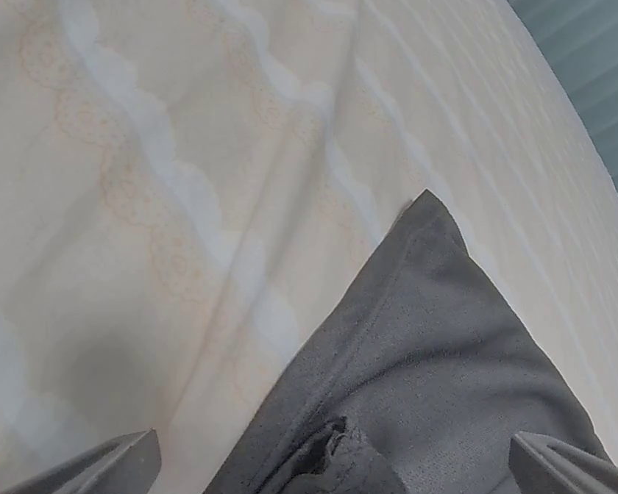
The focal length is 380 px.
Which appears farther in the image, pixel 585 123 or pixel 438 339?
pixel 585 123

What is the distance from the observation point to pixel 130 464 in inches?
3.01

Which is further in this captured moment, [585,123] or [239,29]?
[585,123]

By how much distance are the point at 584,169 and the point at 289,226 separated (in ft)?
2.51

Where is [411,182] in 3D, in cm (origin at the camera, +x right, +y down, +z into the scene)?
(5.9, -3.7, 21.4)

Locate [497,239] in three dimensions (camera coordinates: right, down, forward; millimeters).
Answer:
(140, -6, 263)

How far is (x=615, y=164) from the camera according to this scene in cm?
120.9

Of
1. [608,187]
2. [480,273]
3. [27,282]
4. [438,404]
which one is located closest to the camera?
[27,282]

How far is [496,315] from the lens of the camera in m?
0.20

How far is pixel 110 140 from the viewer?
0.378 feet

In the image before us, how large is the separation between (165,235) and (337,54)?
0.15 meters

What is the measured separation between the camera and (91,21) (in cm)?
12.2

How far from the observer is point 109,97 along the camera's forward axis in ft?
0.39

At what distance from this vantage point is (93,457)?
70mm

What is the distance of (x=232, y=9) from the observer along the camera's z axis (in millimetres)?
170

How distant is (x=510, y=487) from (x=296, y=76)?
0.24 m

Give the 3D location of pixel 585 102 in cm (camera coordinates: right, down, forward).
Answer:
(102.0, -54.8, 116.4)

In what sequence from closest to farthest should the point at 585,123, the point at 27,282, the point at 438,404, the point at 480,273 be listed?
the point at 27,282 → the point at 438,404 → the point at 480,273 → the point at 585,123

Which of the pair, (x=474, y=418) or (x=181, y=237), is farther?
(x=474, y=418)

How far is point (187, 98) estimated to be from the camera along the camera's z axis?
5.48 inches

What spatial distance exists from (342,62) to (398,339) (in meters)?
0.15

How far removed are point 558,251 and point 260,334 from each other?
1.164ft

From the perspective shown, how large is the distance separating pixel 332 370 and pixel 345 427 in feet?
0.07
